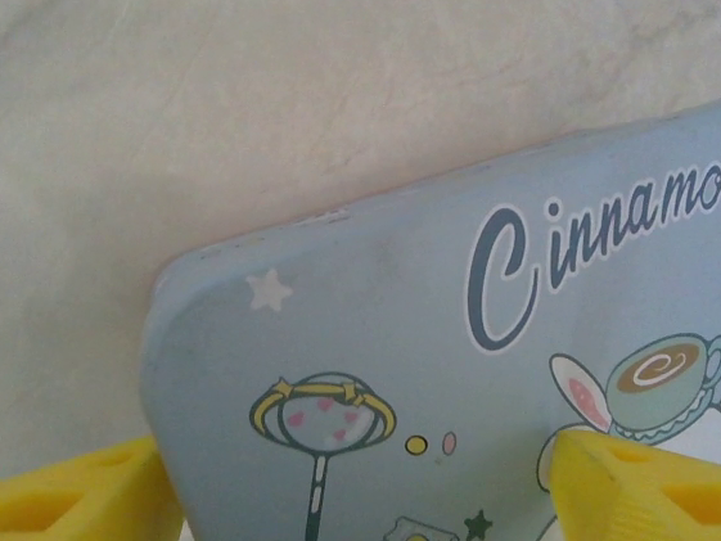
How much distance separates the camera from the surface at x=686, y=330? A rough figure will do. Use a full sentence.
The distance between the lens and the surface at x=686, y=330 is 11 cm.
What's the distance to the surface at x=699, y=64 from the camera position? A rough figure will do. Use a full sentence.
The estimated depth of the surface at x=699, y=64 from the camera is 21 cm.
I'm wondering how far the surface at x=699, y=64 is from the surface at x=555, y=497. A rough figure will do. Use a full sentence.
The surface at x=555, y=497 and the surface at x=699, y=64 are 21 cm apart.
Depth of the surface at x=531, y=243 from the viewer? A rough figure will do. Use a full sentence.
The camera is separated from the surface at x=531, y=243 by 9 cm.
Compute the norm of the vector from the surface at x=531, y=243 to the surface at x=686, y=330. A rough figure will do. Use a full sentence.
Going straight from the surface at x=531, y=243 to the surface at x=686, y=330 covers 5 cm.
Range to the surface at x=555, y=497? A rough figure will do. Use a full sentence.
Looking through the camera, the surface at x=555, y=497 is about 9 cm away.
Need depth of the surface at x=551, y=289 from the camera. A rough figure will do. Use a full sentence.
The depth of the surface at x=551, y=289 is 9 cm.
